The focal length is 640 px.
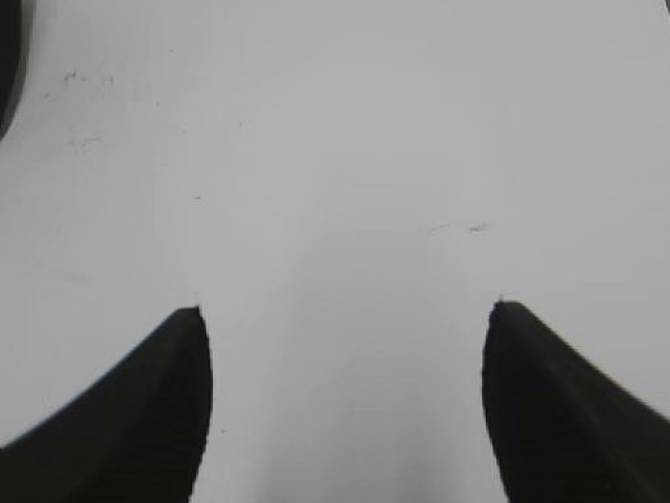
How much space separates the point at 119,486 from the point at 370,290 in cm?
27.3

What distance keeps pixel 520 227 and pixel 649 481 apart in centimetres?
31.2

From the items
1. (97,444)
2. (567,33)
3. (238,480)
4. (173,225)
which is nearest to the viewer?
(97,444)

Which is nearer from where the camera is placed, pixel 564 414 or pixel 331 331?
pixel 564 414

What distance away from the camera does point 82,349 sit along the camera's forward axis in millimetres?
325

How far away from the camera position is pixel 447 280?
1.151 ft

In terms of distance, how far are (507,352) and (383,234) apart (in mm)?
260

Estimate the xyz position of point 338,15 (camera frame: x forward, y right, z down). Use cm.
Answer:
(45.2, 0.3, -16.9)

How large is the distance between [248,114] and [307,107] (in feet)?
0.123

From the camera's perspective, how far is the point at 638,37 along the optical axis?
0.447 meters

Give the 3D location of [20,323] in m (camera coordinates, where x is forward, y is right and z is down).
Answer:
(0.330, -0.157, 0.035)

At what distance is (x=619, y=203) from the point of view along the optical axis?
14.77 inches

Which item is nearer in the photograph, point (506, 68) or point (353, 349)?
point (353, 349)

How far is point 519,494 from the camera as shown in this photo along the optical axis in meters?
0.105

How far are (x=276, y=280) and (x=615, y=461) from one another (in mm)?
284

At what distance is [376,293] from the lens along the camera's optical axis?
0.346 metres

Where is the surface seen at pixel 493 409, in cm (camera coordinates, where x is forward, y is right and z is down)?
(11.6, 2.8, 2.8)

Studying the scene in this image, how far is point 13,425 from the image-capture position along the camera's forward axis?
0.306 m

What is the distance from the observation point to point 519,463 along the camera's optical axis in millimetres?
104

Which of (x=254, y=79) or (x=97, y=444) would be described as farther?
(x=254, y=79)

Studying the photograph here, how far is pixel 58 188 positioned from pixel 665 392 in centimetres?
34.2

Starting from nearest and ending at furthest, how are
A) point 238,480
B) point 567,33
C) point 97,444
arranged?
point 97,444 → point 238,480 → point 567,33

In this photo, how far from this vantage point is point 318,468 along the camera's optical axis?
30.2cm
